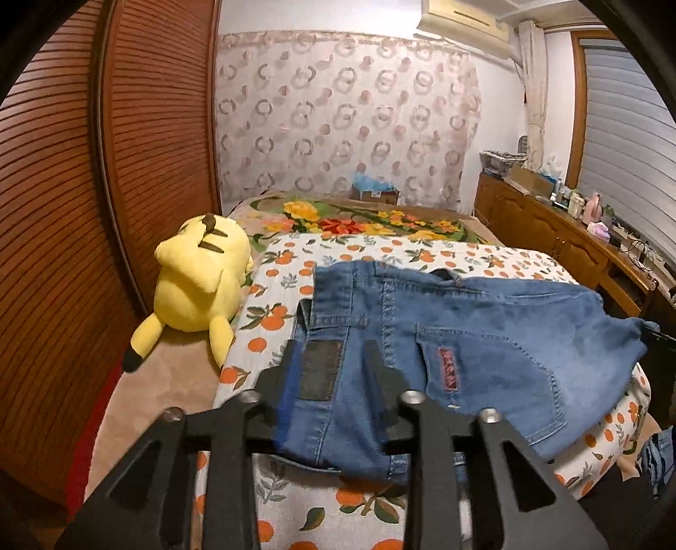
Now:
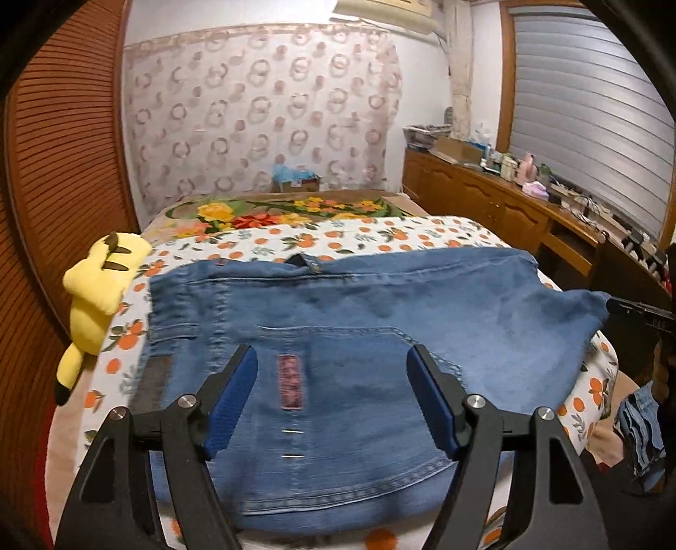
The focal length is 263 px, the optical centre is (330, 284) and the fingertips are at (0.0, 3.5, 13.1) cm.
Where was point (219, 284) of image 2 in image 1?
[386, 284]
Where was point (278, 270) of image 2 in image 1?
[431, 280]
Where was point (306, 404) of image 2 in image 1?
[460, 386]
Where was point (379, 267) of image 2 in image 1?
[496, 289]
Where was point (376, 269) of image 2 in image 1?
[495, 290]
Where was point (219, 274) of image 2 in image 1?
[384, 275]
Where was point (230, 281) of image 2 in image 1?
[395, 283]
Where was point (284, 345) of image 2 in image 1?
[438, 341]
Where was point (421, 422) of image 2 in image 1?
[534, 404]
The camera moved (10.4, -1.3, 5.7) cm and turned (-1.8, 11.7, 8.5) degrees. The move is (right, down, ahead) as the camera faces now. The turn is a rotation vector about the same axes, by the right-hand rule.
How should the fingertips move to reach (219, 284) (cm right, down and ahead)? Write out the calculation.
In image 1: (386, 284)
Lens distortion: too large to triangulate
Depth ≈ 23.3 cm
Right of the camera ≈ -10.5 cm
Down from the camera ≈ 0.0 cm
From the fingertips = (right, down, depth) − fingertips = (-10.5, 0.0, 23.3) − (0.0, 3.5, 13.1) = (-10.5, -3.5, 10.2) cm
If I closed now, would that point be between the fingertips? no
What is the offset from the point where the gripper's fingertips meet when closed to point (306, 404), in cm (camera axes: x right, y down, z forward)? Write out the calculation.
In image 1: (460, 386)
Lens distortion: too large to triangulate
Depth ≈ 17.0 cm
Right of the camera ≈ -1.7 cm
Down from the camera ≈ 8.4 cm
From the fingertips = (right, down, depth) − fingertips = (-1.7, 8.4, 17.0) − (0.0, 3.5, 13.1) = (-1.7, 4.9, 3.9) cm
If I closed now, would that point be between the fingertips? no
